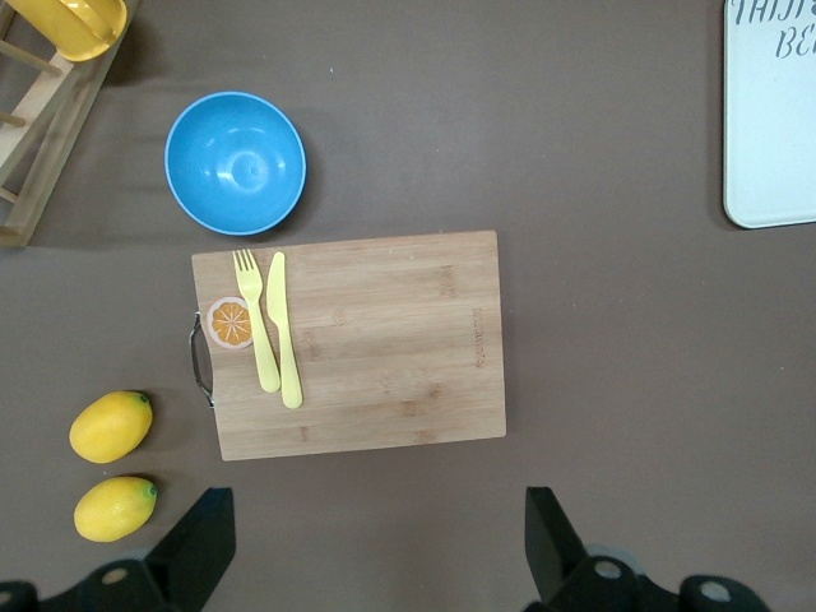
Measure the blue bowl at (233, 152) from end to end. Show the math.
Actual span ≈ 13.3 cm
Opposite edges: (183, 112), (286, 214)
Apparent span = √((286 − 183)² + (214 − 112)²) = 145 px
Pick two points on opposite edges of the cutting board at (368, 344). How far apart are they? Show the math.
Actual span ≈ 32.0 cm
Opposite edges: (211, 356), (500, 334)
Apparent span = √((500 − 211)² + (356 − 334)²) = 290 px
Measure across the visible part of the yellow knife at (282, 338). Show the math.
Actual span ≈ 16.8 cm
Opposite edges: (272, 257), (291, 408)
Apparent span = √((291 − 272)² + (408 − 257)²) = 152 px
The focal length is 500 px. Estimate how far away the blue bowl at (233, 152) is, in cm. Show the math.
Distance = focal length × actual span ÷ apparent span = 500 × 13.3 ÷ 145 = 45.9 cm
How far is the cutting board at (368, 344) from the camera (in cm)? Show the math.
Distance = focal length × actual span ÷ apparent span = 500 × 32.0 ÷ 290 = 55.2 cm
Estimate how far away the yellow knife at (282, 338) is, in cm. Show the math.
Distance = focal length × actual span ÷ apparent span = 500 × 16.8 ÷ 152 = 55.3 cm
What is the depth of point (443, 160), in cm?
53.4
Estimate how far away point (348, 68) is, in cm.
51.5
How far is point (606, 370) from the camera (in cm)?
58.0
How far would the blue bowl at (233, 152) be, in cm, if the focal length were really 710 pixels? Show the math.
Distance = focal length × actual span ÷ apparent span = 710 × 13.3 ÷ 145 = 65.1 cm
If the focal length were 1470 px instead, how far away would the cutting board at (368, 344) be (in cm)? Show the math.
Distance = focal length × actual span ÷ apparent span = 1470 × 32.0 ÷ 290 = 162.2 cm
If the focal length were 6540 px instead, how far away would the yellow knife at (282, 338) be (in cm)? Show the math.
Distance = focal length × actual span ÷ apparent span = 6540 × 16.8 ÷ 152 = 722.8 cm
